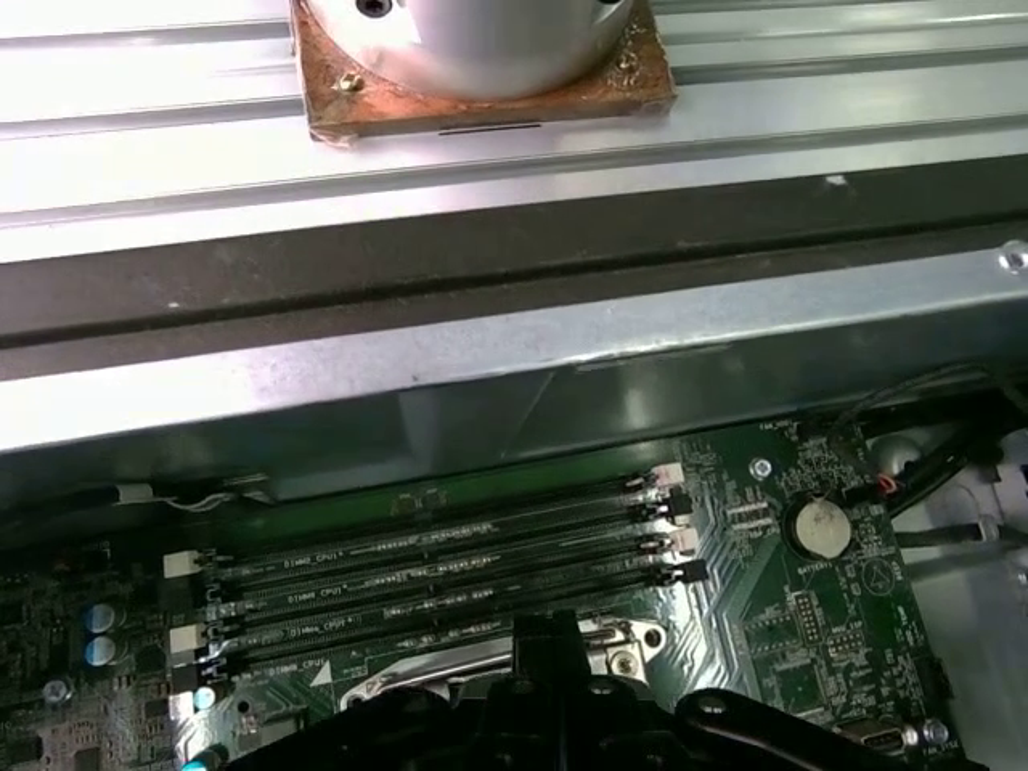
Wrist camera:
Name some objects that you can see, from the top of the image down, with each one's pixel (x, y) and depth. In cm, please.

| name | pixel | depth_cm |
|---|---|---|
| silver metal cylinder | [485, 50] | 24.2 |
| copper square plate | [344, 101] | 25.6 |
| black memory slot | [410, 548] | 20.2 |
| black memory slot | [537, 554] | 20.6 |
| black memory slot | [328, 630] | 19.4 |
| green motherboard | [236, 632] | 18.8 |

